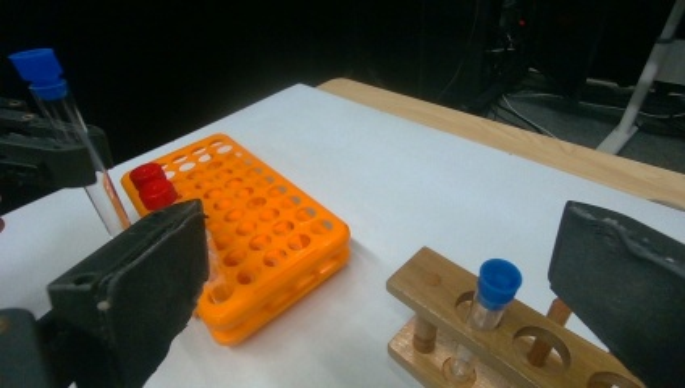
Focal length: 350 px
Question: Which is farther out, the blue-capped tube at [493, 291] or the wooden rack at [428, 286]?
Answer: the wooden rack

